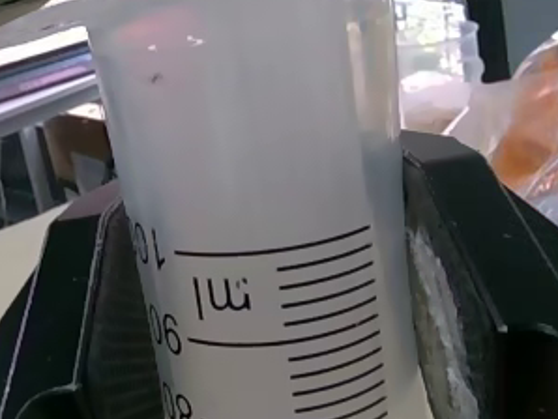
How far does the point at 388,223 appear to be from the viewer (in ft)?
0.275

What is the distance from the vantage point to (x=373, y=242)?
0.082 m

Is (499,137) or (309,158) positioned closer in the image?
(309,158)

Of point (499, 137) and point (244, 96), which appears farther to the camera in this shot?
point (499, 137)

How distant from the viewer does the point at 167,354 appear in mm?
85

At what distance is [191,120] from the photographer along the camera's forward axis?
7.5 cm

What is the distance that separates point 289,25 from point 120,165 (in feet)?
0.081

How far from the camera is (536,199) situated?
0.404 meters

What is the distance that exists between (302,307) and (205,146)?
2.0 centimetres

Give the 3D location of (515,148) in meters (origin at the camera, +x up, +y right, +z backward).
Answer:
(0.036, 0.137, -0.447)

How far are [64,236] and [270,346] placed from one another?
0.084ft

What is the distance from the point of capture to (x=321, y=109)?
7.6 cm

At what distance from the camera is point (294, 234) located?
7.7cm

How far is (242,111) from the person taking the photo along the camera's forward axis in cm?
7.4

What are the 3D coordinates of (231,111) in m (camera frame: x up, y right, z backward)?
(0.010, -0.005, -0.074)

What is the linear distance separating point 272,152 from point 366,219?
1.3cm

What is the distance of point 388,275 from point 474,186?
0.014 meters

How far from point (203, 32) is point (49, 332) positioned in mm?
32

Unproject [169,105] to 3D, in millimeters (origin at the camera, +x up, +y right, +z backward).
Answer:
(11, -11, -75)

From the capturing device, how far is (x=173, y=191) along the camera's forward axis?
0.077m
